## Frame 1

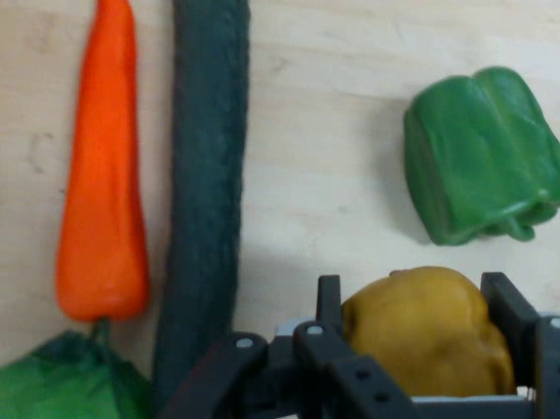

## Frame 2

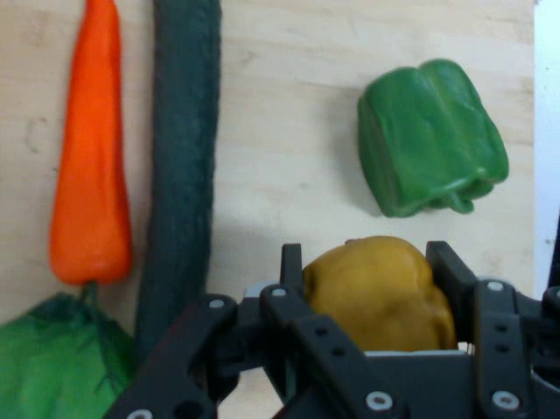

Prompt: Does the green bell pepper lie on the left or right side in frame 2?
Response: Right

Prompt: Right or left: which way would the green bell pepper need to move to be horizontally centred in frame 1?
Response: Left

